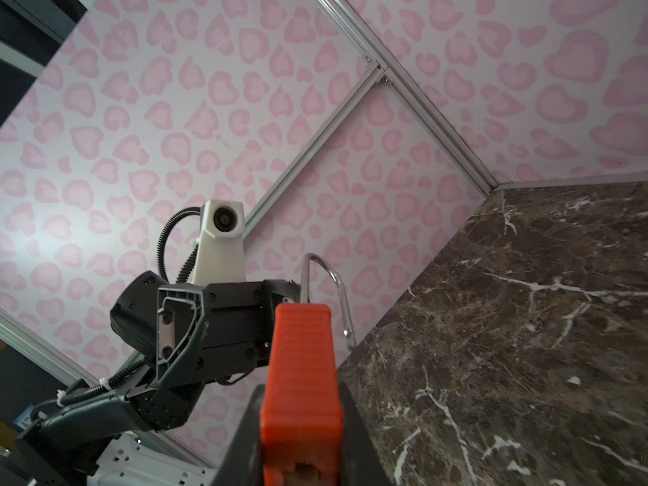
Comparing point [201, 138] and point [263, 285], the more distant object is point [201, 138].
The nearer to the camera, of point [352, 211] and point [506, 398], is point [506, 398].
From the viewpoint of this photo, point [615, 415] is 290 millimetres away.
Point [62, 156] lies at roughly 570 millimetres from the camera.
